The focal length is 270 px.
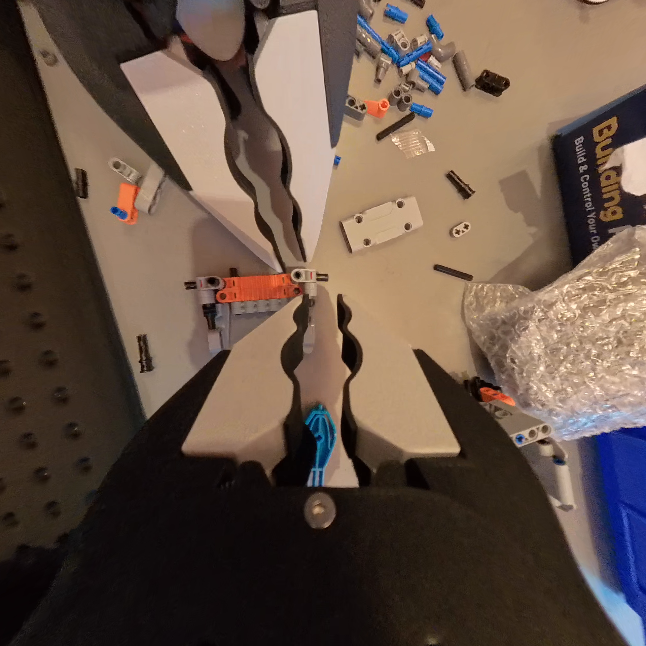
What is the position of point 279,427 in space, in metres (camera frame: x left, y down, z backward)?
(0.011, 0.026, -0.068)

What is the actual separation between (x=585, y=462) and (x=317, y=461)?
24.1cm

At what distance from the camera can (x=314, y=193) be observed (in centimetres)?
12.9

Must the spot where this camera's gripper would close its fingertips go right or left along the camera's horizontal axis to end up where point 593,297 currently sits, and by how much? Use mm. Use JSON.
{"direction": "right", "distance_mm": 160}

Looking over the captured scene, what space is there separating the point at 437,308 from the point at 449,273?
0.027 meters

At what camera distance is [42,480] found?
15.6cm

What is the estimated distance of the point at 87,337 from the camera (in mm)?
158

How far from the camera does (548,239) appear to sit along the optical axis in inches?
8.59

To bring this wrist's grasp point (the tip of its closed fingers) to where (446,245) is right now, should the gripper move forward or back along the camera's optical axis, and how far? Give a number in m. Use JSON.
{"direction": "forward", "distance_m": 0.054}

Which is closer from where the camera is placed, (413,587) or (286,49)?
(413,587)

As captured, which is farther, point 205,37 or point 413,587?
point 205,37

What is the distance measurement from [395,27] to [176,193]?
189mm

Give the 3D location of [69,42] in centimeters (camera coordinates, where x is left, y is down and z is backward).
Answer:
(7.4, -8.2, -7.9)

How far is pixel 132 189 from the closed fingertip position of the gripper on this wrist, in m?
0.133

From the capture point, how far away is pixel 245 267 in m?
0.185

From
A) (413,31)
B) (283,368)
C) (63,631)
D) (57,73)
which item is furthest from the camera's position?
(413,31)

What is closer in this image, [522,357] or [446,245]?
[522,357]

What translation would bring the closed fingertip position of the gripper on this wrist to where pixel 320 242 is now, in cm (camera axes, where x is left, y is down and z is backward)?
(0.2, -4.2, -3.9)

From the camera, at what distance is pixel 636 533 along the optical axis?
0.209 m

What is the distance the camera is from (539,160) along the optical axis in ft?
0.695

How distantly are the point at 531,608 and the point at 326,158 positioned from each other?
0.142 meters

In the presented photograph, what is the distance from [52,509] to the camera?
15.7cm

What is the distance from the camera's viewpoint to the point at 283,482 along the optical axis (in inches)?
7.56

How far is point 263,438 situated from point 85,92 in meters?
0.231

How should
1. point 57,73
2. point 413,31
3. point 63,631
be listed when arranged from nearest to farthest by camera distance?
point 63,631 → point 57,73 → point 413,31

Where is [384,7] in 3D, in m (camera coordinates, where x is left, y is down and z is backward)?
(-0.042, -0.215, -0.185)

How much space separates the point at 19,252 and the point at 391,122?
241mm
